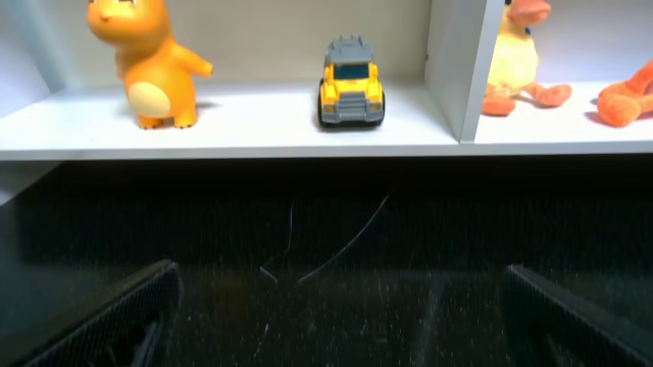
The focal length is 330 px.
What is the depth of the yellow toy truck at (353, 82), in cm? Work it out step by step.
Real span ≈ 5.4 cm
Edge pixels: (320, 82), (380, 82)
Span in pixels = 380 - 320 = 60 px
Depth = focal length · real span / span in pixels = 330 · 5.4 / 60 = 29.7 cm
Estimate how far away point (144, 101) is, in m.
0.315
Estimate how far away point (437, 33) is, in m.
0.362
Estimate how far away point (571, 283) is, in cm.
27.1
